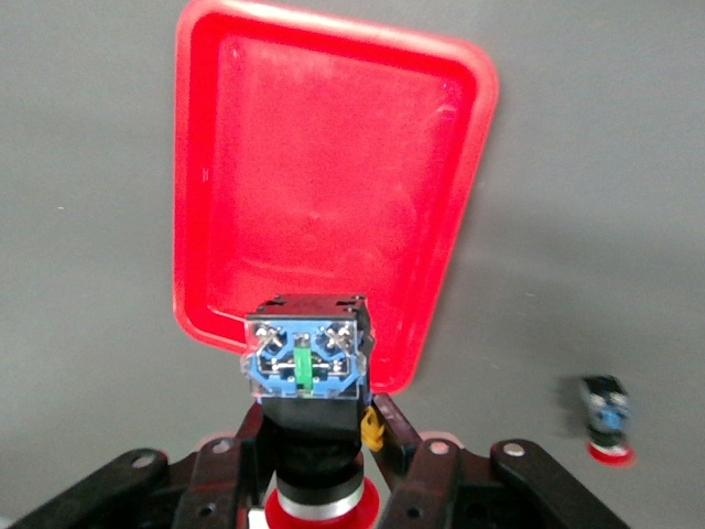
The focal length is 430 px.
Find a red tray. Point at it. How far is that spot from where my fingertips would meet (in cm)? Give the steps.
Where the fingertips would meet: pixel (329, 430), depth ≈ 16.4 cm
Red tray: pixel (332, 132), depth ≈ 38.0 cm
Ahead = object depth - fingertip depth = 38.0 - 16.4 = 21.6 cm
Right of the fingertips ≈ -1.1 cm
Down from the fingertips ≈ -18.4 cm
Distance = √(ahead² + right² + down²) = √(21.6² + (-1.1)² + (-18.4)²) = 28.4 cm
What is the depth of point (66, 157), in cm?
44.8
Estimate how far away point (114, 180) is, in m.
0.446
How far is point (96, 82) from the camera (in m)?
0.410
